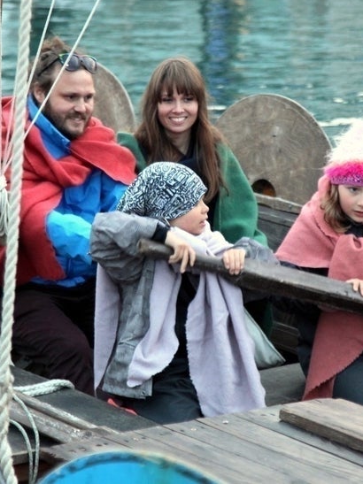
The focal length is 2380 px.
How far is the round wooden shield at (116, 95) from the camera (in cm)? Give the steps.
Edge pixels: (99, 63), (117, 133)
Real size ~ 34.0 cm
Size in pixels = sqrt((117 - 99)**2 + (133 - 63)**2) = 72 px
Depth = focal length * real size / size in pixels = 2380 * 34.0 / 72 = 1123.9 cm
